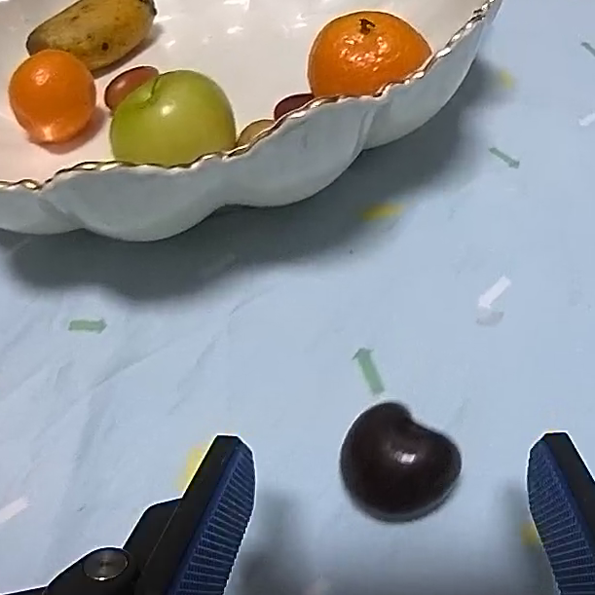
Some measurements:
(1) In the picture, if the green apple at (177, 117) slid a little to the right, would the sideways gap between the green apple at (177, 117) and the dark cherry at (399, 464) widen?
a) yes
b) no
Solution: b
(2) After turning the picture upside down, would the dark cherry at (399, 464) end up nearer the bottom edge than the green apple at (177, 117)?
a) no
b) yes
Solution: a
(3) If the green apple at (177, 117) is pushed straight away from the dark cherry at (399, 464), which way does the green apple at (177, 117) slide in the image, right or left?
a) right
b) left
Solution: b
